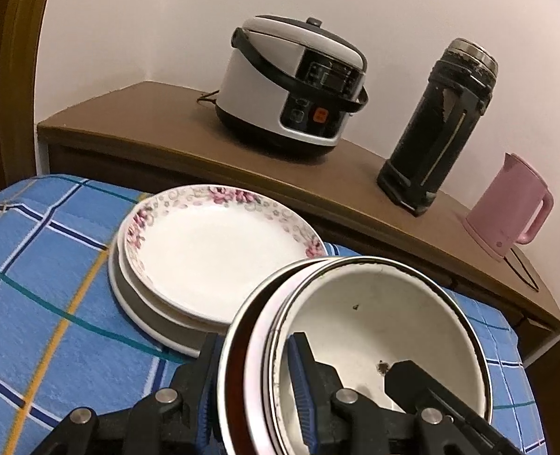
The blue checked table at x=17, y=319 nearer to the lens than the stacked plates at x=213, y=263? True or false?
True.
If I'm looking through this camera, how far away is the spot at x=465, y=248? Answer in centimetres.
From the lens, the spot at x=465, y=248 is about 47.1 cm away.
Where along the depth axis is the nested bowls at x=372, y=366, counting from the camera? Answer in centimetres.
The nested bowls at x=372, y=366 are at a depth of 13.6 cm.
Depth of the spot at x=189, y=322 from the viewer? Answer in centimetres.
The distance between the lens and the spot at x=189, y=322 is 17.0 cm.
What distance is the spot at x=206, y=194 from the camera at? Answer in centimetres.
The depth at the spot at x=206, y=194 is 29.2 cm.
